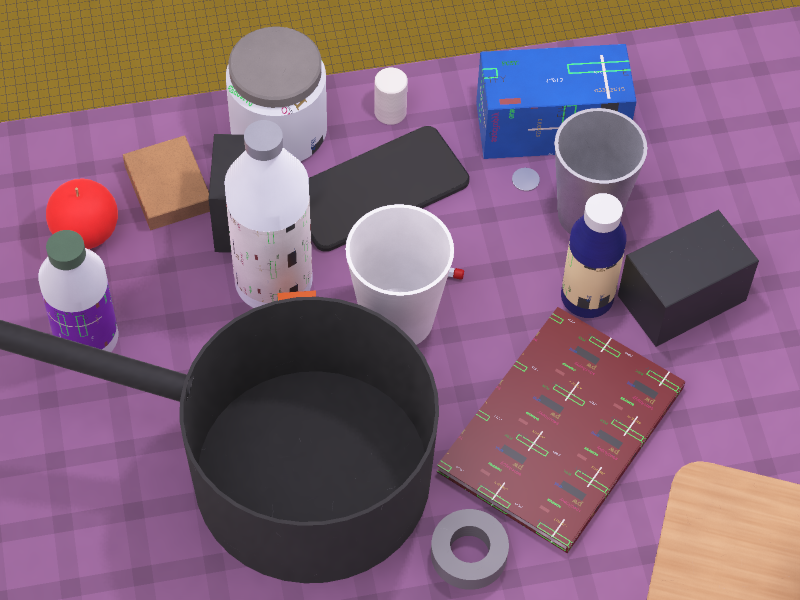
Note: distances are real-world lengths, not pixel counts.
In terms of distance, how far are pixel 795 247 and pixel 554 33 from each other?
1.25m

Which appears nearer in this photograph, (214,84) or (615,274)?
(615,274)

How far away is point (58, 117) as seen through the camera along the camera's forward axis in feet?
5.87

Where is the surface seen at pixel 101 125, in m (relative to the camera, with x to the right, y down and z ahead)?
(-0.272, -0.159, 1.784)

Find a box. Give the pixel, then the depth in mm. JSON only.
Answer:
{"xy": [546, 94], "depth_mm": 1717}

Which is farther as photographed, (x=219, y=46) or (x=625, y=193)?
(x=219, y=46)

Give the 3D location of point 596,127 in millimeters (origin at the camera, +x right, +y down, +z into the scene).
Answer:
(170, -149, 1688)

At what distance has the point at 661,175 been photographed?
69.53 inches

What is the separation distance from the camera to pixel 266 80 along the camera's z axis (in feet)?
5.54

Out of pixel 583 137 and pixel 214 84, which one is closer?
pixel 583 137

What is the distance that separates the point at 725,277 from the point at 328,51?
53.63 inches

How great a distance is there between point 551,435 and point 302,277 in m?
0.25

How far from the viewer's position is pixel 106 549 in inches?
61.66

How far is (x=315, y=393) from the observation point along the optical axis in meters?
1.64

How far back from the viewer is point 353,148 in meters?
1.78

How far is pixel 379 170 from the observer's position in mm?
1754

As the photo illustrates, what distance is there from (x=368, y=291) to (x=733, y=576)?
38.1 cm

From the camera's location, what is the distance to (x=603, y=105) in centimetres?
171.7
